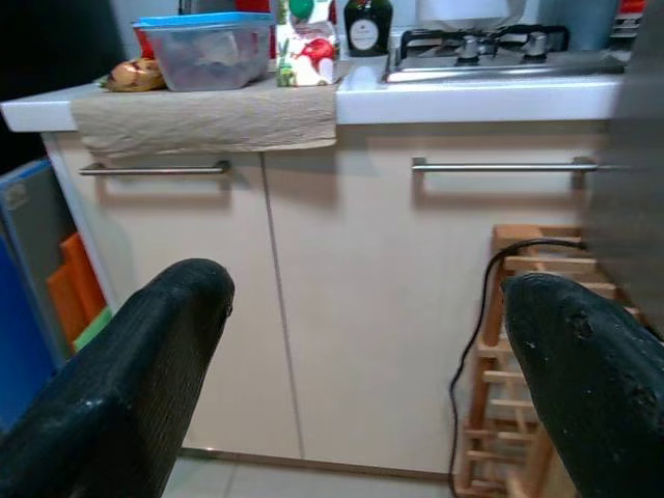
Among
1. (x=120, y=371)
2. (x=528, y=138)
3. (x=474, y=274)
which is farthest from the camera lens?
(x=474, y=274)

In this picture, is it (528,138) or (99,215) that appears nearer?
(528,138)

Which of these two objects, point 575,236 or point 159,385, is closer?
point 159,385

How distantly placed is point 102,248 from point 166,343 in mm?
644

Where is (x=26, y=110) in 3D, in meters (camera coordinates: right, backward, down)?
(-0.386, -0.531, -0.168)

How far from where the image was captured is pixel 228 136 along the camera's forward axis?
0.487 meters

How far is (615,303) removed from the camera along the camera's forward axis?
7.7 cm

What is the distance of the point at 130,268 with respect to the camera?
64.0 cm

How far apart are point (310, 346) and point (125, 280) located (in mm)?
309

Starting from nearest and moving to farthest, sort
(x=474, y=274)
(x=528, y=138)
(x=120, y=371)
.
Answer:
(x=120, y=371) → (x=528, y=138) → (x=474, y=274)

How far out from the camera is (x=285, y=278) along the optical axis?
609 millimetres

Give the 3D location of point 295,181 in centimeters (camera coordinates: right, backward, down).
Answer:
(-4.5, -53.3, -7.8)

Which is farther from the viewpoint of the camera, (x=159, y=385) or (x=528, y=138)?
(x=528, y=138)

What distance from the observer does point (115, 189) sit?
57.1 centimetres

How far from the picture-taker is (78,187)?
58.3cm

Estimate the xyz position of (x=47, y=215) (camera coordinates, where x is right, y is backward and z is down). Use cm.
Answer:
(-39.0, -57.4, -3.7)

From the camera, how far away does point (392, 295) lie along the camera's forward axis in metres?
0.595

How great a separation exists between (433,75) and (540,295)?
469 mm

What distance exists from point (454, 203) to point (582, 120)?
160 mm

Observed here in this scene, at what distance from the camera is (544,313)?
0.084 meters

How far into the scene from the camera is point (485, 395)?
0.624 meters

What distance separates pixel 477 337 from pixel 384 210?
0.241 meters

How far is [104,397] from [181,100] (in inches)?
19.54
